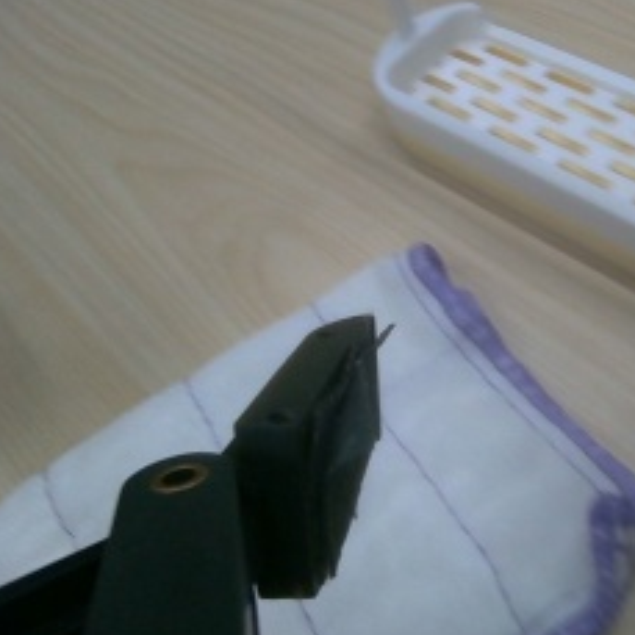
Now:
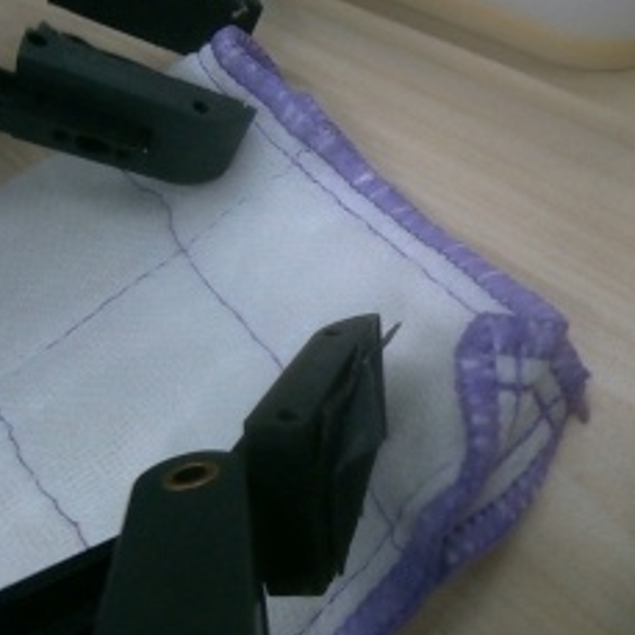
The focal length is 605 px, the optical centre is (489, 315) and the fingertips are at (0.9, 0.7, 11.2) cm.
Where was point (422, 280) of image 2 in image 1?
[549, 449]
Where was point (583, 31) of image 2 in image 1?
out of view
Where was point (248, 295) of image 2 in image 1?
[422, 445]
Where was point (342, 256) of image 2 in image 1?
[490, 424]
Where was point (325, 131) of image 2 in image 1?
[481, 326]
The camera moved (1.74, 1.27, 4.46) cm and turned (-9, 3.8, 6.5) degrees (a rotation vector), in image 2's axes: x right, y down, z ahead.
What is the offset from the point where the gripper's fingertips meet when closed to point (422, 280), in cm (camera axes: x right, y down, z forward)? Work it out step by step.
Same point in image 1: (549, 449)
Lens distortion: small
With the camera's turn undone = (549, 449) rotated by (9, -3.8, -6.5) degrees = (517, 346)
Shift in x = 517 − 422 = 95 px
Pixels from centre = 517 − 489 = 28 px
Depth = (focal length × move right − pixels from centre × move ahead) / shift = (605 × 1.74 − 28 × 4.46) / 95 = (1052.7 − 124.88) / 95 = 927.82 / 95 = 9.8 cm
Right of the camera = (x − centre x) × depth / focal length = (422 − 489) × 9.8 / 605 = -1.1 cm
Down from the camera = (y − centre y) × depth / focal length = (280 − 315) × 9.8 / 605 = -0.6 cm
From the fingertips = (right, down, depth) − fingertips = (-1.1, -0.6, 9.8) − (0.9, 0.7, 11.2) = (-2.0, -1.3, -1.4) cm
If I closed now, would that point be between the fingertips? maybe
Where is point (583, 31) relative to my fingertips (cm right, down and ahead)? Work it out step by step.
Same point in image 1: out of view, so can't triangulate
Estimated depth ≈ 13.4 cm
Right of the camera = (x − centre x) × depth / focal length = (583 − 489) × 13.4 / 605 = 2.1 cm
Down from the camera = (y − centre y) × depth / focal length = (31 − 315) × 13.4 / 605 = -6.3 cm
From the fingertips = (right, down, depth) − fingertips = (2.1, -6.3, 13.4) − (0.9, 0.7, 11.2) = (1.2, -7.0, 2.2) cm
If I closed now, would that point be between the fingertips? no
